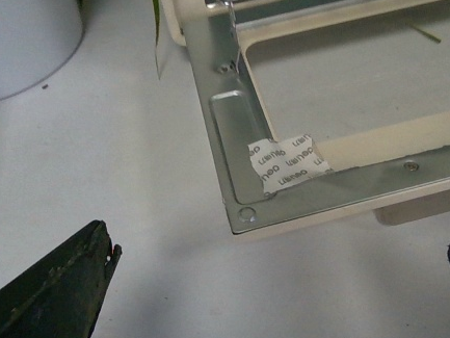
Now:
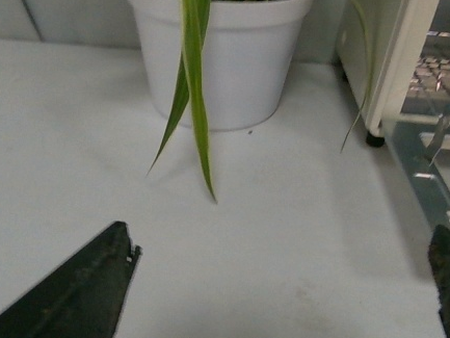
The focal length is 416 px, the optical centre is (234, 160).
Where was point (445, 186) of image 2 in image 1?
[255, 101]
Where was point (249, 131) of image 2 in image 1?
[44, 85]
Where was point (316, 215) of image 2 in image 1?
[120, 184]
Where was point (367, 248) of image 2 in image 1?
[182, 210]
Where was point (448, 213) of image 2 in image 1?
[250, 147]
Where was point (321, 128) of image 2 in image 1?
[138, 49]
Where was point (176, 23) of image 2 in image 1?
out of view
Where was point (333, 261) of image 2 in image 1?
[136, 247]
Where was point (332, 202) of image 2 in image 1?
[141, 156]
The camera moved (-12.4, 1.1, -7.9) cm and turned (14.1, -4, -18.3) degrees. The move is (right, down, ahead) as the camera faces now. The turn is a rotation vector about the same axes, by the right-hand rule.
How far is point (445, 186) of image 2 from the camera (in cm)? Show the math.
In image 1: (255, 101)
Lens distortion: small
Without the rotation = (255, 101) rotated by (-14.1, 4, 18.3) degrees = (285, 216)
Parallax in x = 285 - 445 = -160 px
Pixels from centre = 285 - 234 = 51 px
Depth = (focal length * move right - pixels from centre * move ahead) / parallax = (416 * (-12.4) - 51 * (-7.9)) / (-160) = (-5158.4 - (-402.9)) / (-160) = -4755.5 / (-160) = 29.7 cm
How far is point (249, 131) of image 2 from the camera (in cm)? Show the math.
In image 1: (44, 85)
Lens distortion: small
Without the rotation = (44, 85) rotated by (-14.1, 4, 18.3) degrees = (98, 139)
Parallax in x = 98 - 249 = -151 px
Pixels from centre = 98 - 234 = -136 px
Depth = (focal length * move right - pixels from centre * move ahead) / parallax = (416 * (-12.4) - (-136) * (-7.9)) / (-151) = (-5158.4 - 1074.4) / (-151) = -6232.8 / (-151) = 41.3 cm
